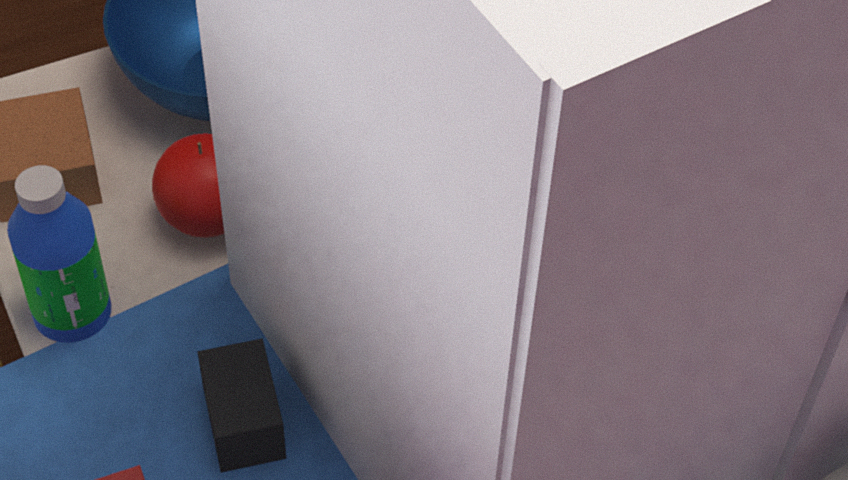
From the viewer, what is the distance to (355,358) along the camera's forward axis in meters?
0.896

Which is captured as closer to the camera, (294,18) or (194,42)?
(294,18)

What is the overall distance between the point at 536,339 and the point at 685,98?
13.3cm

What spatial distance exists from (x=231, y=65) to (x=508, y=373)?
29.1 centimetres

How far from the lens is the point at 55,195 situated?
0.972 m

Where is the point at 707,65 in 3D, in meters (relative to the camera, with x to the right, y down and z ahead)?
(0.108, -0.066, 0.580)

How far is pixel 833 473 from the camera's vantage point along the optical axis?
3.337 ft

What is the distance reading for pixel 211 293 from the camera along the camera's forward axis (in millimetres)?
1098

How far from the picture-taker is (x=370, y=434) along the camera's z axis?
93.4 centimetres

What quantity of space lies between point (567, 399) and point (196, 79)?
59.8 centimetres

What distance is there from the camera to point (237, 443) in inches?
38.69

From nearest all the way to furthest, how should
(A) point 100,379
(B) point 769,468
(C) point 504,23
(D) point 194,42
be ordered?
(C) point 504,23, (B) point 769,468, (A) point 100,379, (D) point 194,42

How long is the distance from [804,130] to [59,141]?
25.03 inches

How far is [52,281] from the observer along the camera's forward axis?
101.3 cm

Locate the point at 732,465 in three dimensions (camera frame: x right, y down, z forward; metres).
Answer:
(0.184, 0.135, 0.913)

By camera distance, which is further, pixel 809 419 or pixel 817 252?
pixel 809 419

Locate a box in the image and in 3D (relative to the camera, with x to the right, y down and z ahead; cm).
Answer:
(242, 405), at (-11.7, 10.7, 98.6)

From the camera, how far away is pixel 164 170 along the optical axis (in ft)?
3.573
